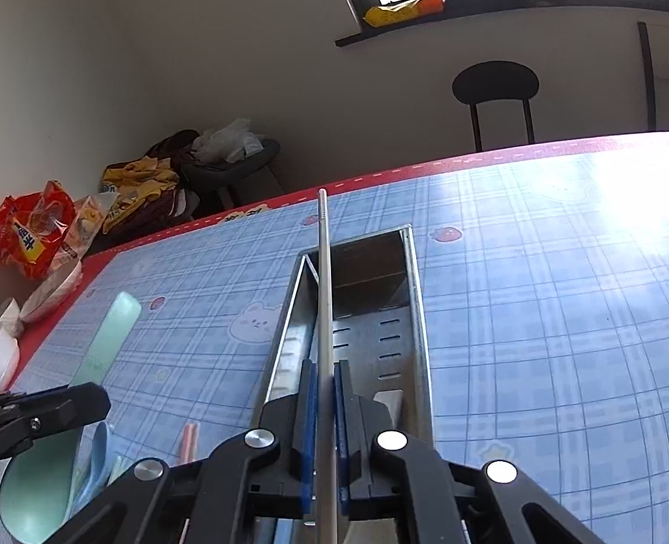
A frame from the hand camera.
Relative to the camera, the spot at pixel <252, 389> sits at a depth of 10.0 in.
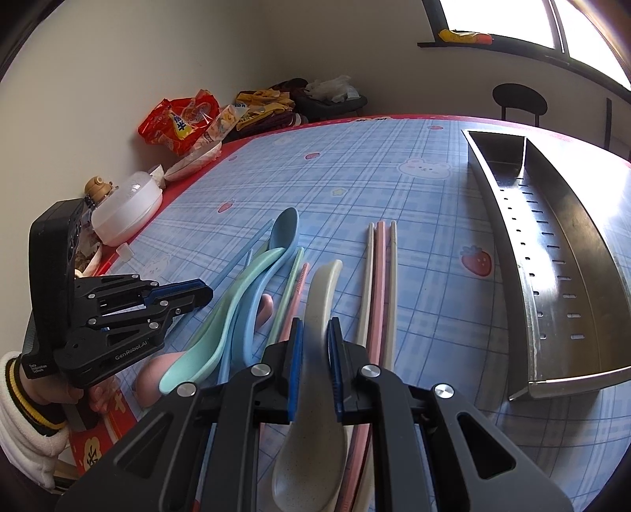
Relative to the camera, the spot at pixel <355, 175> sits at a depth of 11.1 in.
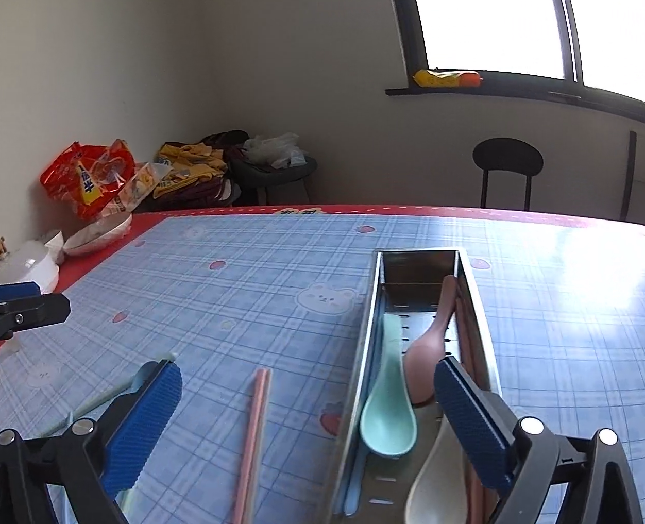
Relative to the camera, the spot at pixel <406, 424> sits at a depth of 7.1 in.
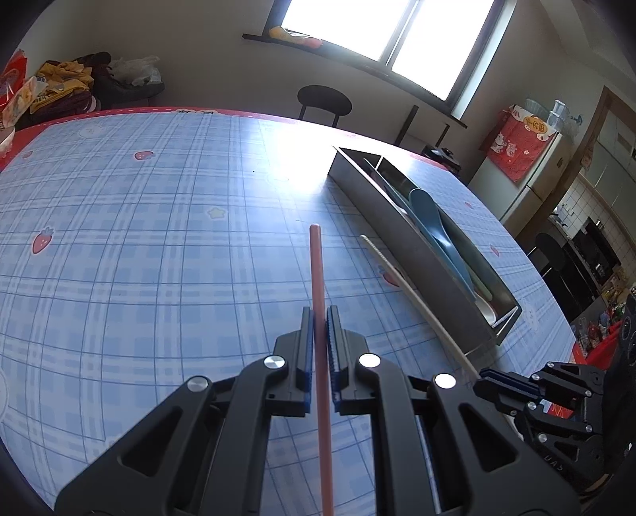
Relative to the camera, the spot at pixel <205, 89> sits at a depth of 32.8 in.
